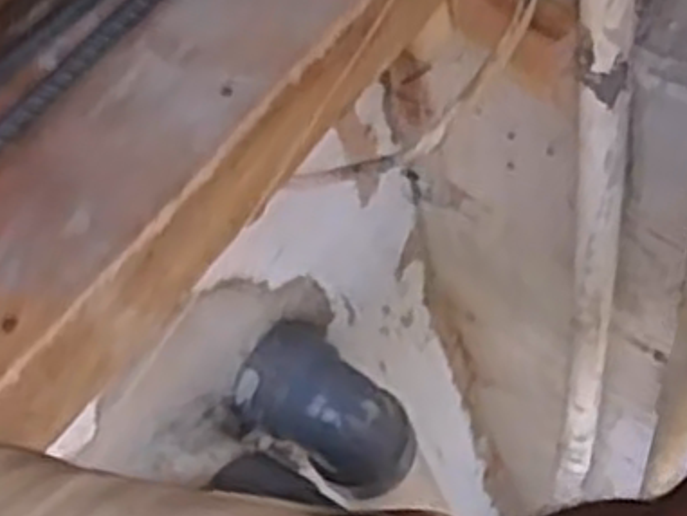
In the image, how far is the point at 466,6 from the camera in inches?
27.44

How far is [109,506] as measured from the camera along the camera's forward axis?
0.900 feet

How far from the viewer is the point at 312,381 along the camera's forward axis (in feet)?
3.46

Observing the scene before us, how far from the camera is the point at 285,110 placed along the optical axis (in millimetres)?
619

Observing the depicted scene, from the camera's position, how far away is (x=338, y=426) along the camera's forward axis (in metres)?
1.06

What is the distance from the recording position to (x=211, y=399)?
41.87 inches

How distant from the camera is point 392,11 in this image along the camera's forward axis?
0.64 m

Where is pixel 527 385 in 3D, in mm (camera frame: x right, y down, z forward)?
(231, 159, 1457)

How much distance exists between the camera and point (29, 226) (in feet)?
1.92

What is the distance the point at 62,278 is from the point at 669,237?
18.42 inches

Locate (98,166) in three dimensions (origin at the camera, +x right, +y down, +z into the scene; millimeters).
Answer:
(-114, -45, 594)

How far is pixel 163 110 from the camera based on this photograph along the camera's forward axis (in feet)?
1.98

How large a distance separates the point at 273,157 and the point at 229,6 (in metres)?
0.08

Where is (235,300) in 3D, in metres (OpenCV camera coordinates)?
(-0.085, 0.033, 1.022)

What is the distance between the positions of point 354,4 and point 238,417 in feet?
1.84
